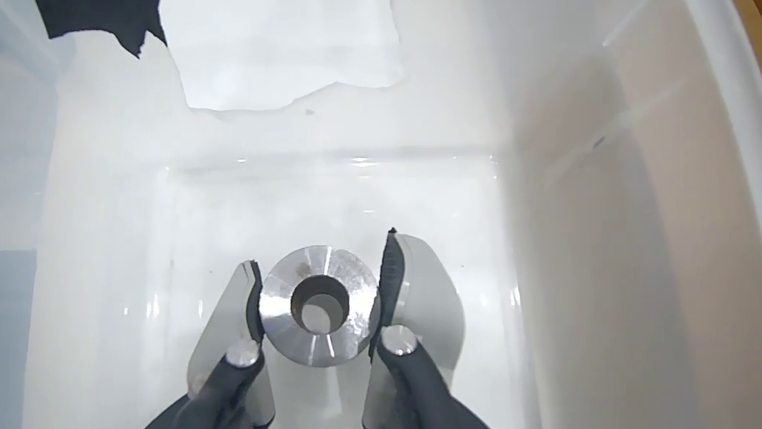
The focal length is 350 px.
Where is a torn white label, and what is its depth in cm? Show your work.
Pixel: (289, 40)
Edges: (168, 47), (393, 21)
Size in pixels = √((393 − 168)² + (47 − 21)²) = 226 px
True size ≈ 7.0 cm
Distance from the camera = focal length × true size / size in pixels = 350 × 7.0 / 226 = 10.8 cm
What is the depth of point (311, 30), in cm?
10.3
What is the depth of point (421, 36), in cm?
10.6
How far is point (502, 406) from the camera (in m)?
0.151
